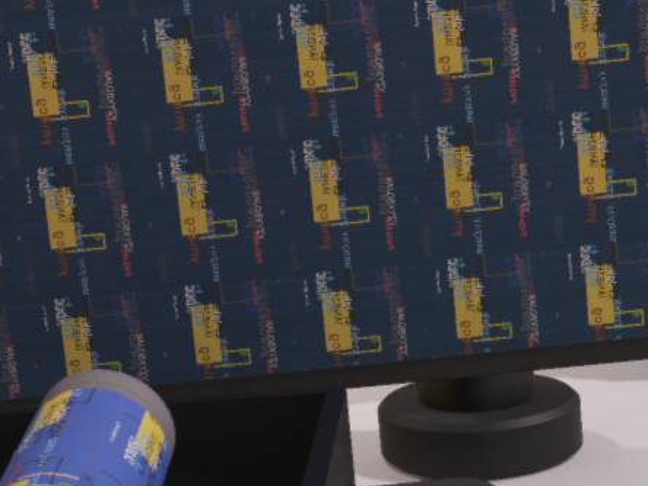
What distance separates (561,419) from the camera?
794 mm

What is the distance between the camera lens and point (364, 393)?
1003mm

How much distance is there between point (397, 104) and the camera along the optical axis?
2.105 feet

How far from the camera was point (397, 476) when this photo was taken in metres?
0.81

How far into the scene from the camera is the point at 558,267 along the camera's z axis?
65.7 centimetres

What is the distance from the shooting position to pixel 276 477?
1.817 ft

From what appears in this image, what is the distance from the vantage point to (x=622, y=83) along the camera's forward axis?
2.117 feet

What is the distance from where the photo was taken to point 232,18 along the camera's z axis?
0.63 m
